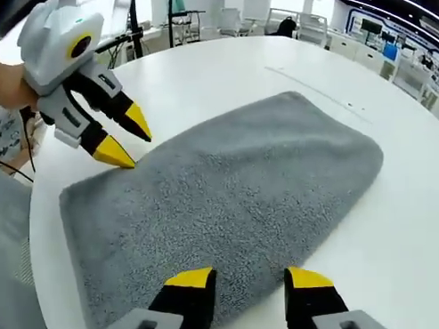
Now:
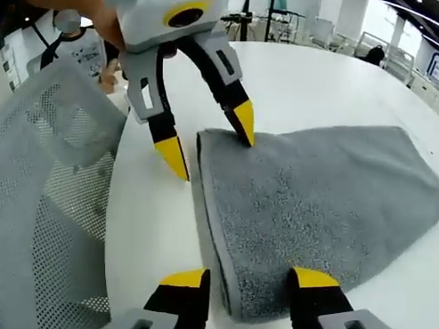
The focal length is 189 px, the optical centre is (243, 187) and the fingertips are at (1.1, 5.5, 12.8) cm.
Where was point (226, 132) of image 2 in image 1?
[93, 177]
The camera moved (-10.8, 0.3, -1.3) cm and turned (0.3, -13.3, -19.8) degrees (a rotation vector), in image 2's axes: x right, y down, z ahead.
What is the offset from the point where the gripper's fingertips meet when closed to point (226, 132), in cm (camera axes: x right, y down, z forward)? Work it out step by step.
Same point in image 1: (93, 177)
Lens distortion: too large to triangulate
Estimated depth: about 20.7 cm
Right of the camera: about -2.0 cm
Down from the camera: about -6.1 cm
From the fingertips = (right, down, depth) - fingertips = (-2.0, -6.1, 20.7) - (1.1, 5.5, 12.8) = (-3.1, -11.6, 7.9) cm
Would the fingertips close on that exact spot? no
